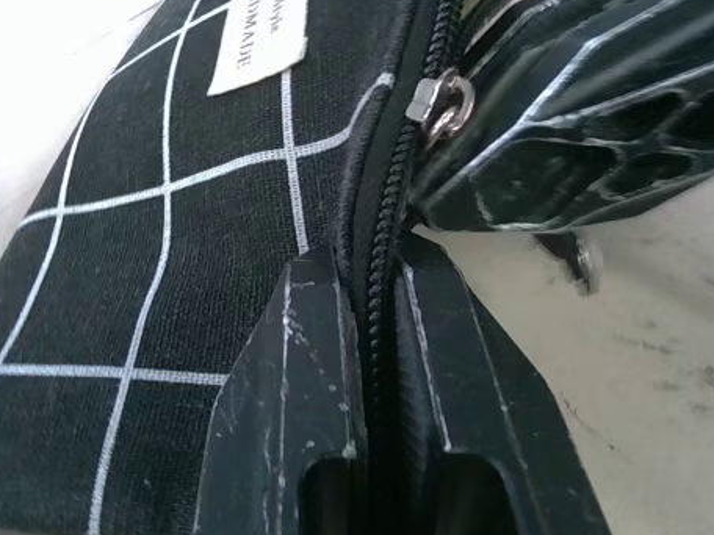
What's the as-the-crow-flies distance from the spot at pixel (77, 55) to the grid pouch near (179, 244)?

approximately 13.2 cm

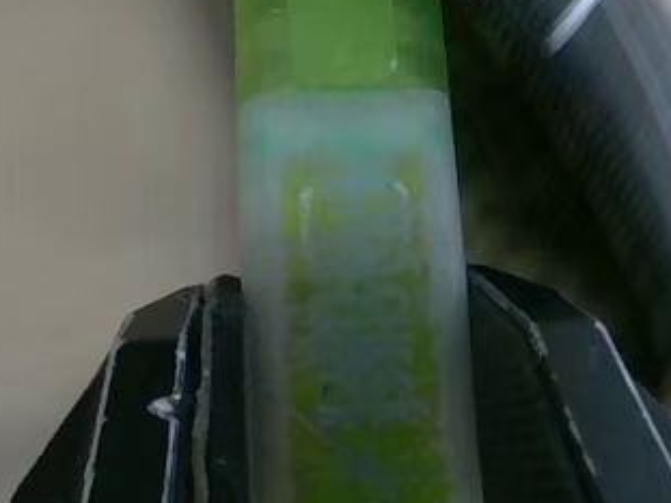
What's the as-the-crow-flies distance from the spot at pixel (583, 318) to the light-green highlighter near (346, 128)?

approximately 3.0 cm

